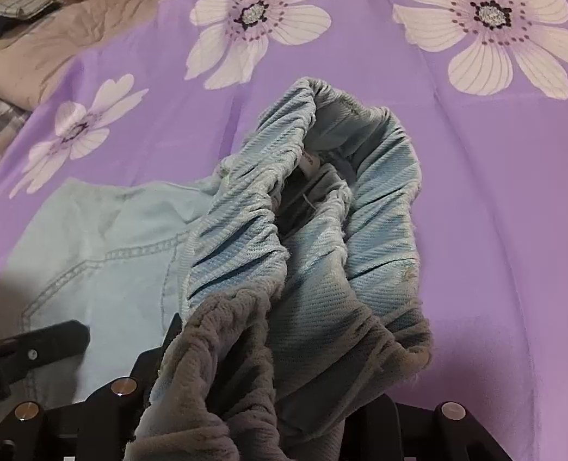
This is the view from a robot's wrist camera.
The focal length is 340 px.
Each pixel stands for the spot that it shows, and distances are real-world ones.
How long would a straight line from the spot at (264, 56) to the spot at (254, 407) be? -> About 420 mm.
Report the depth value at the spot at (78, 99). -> About 503 mm.
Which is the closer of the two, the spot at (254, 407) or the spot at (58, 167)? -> The spot at (254, 407).
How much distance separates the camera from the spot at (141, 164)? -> About 322 mm.
